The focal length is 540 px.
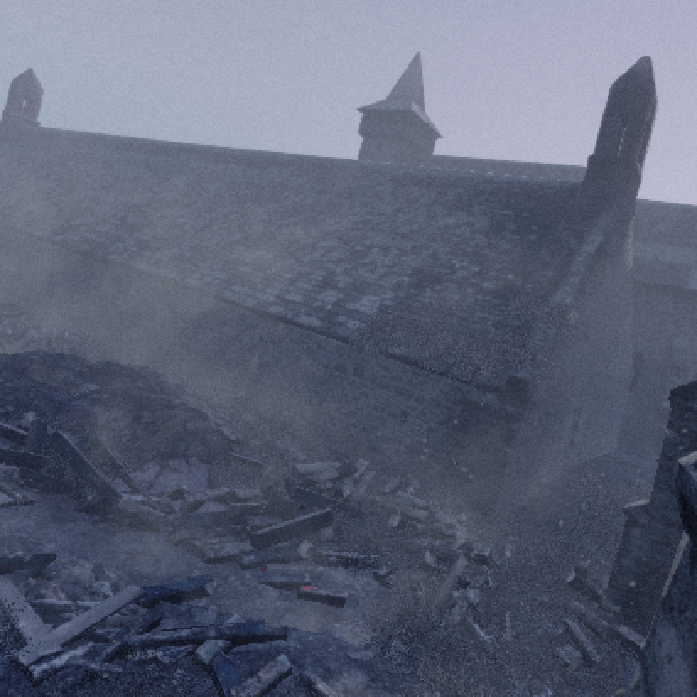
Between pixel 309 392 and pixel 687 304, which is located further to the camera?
pixel 687 304

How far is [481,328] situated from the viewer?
1279cm

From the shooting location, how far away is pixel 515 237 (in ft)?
49.8

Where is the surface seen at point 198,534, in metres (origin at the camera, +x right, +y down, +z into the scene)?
(-2.18, 2.71, 8.57)

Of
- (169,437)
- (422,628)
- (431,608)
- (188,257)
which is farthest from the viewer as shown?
(188,257)

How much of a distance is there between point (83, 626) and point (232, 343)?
10800 mm

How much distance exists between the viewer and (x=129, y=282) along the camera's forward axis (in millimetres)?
19884

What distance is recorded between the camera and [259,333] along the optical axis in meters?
15.9

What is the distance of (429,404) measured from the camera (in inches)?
493

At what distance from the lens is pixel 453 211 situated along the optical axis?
17066mm

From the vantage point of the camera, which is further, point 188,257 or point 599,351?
point 188,257

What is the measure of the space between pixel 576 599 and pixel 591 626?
0.77m

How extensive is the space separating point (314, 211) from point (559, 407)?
10856mm

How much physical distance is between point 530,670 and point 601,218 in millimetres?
11916

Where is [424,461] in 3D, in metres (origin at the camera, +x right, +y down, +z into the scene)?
(1.80, 2.55, 12.56)

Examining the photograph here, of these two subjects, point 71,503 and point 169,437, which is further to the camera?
point 169,437

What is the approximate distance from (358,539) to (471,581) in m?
1.89

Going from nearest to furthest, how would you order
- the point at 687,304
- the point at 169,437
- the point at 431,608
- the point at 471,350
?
1. the point at 431,608
2. the point at 169,437
3. the point at 471,350
4. the point at 687,304

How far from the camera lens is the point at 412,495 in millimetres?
11341

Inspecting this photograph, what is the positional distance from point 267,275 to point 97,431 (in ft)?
23.7

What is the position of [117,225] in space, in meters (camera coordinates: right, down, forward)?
(-9.24, -5.09, 22.60)

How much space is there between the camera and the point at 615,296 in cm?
1676

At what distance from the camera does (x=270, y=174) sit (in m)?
23.5
